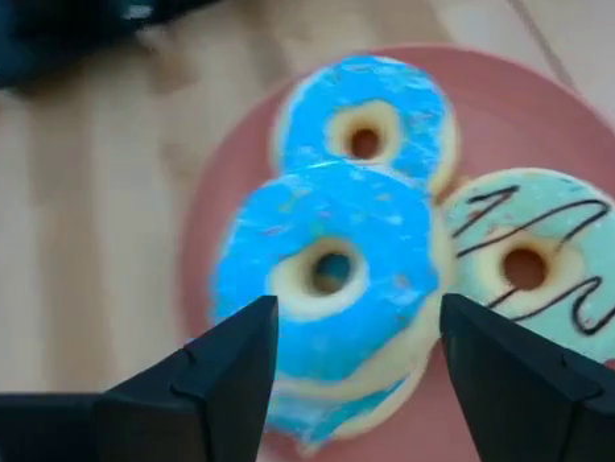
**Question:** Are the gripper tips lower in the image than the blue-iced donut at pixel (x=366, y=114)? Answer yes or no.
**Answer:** Yes

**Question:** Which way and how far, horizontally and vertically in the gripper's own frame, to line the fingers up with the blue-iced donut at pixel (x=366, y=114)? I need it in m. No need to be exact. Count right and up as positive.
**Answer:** 0.01, 0.04

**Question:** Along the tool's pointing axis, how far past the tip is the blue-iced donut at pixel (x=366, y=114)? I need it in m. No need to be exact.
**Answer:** 0.09

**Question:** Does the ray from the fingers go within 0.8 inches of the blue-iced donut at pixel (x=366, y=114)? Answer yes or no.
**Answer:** No

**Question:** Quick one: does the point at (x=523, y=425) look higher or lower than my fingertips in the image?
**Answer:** Lower

